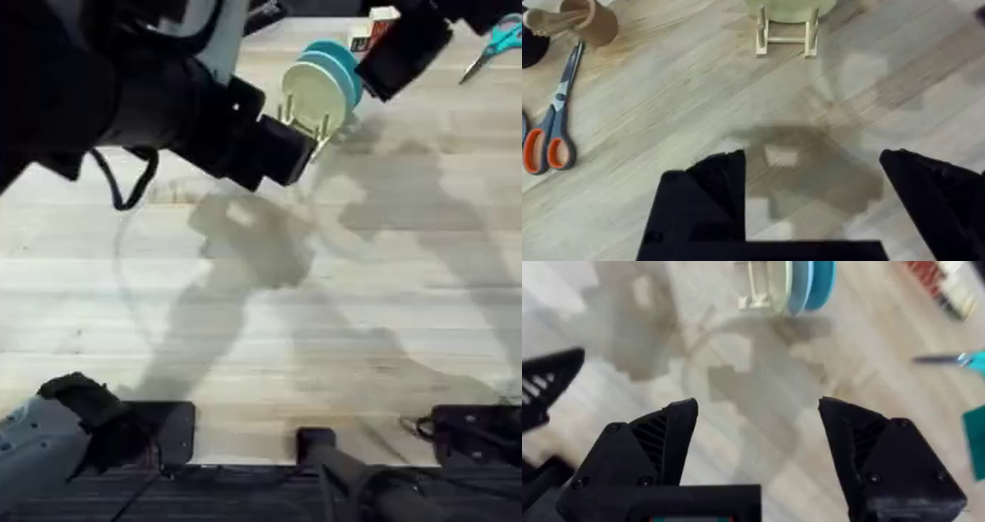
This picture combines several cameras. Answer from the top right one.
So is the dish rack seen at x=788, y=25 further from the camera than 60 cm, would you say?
No
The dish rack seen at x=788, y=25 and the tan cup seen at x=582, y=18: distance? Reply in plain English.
The dish rack seen at x=788, y=25 and the tan cup seen at x=582, y=18 are 28.6 cm apart.
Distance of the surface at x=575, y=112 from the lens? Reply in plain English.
The distance between the camera and the surface at x=575, y=112 comes out to 44.5 cm.
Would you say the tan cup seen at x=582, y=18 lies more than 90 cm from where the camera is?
No
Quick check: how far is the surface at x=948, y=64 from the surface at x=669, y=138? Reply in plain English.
distance from the surface at x=948, y=64 to the surface at x=669, y=138 is roughly 39.8 cm
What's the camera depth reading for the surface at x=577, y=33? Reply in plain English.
From the lens, the surface at x=577, y=33 is about 40.9 cm away.
